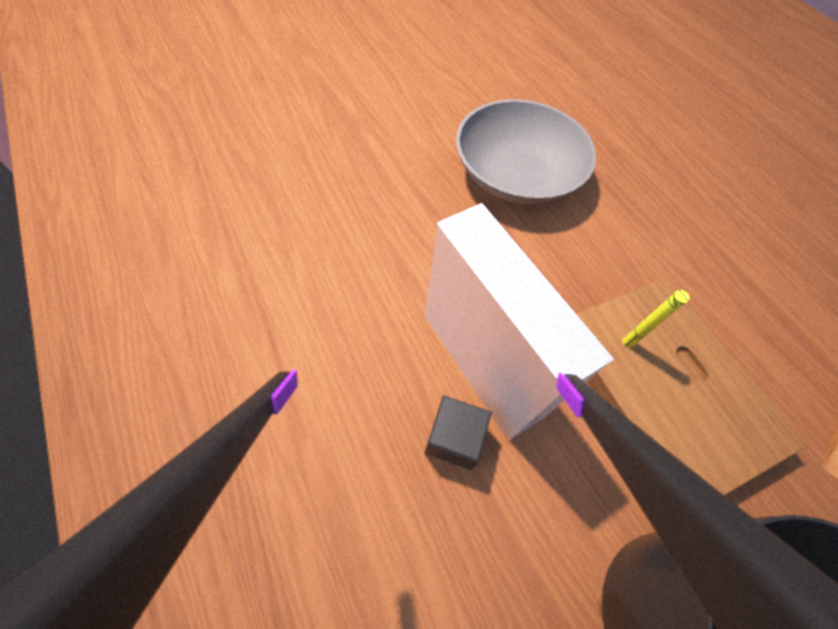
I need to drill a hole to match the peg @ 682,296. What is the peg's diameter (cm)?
0.8

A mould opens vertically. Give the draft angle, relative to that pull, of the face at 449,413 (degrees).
90

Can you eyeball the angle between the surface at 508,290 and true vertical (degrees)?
90

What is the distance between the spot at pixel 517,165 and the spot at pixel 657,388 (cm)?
22.8

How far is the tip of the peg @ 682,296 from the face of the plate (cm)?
6.4

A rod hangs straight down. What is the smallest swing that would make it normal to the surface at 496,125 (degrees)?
50

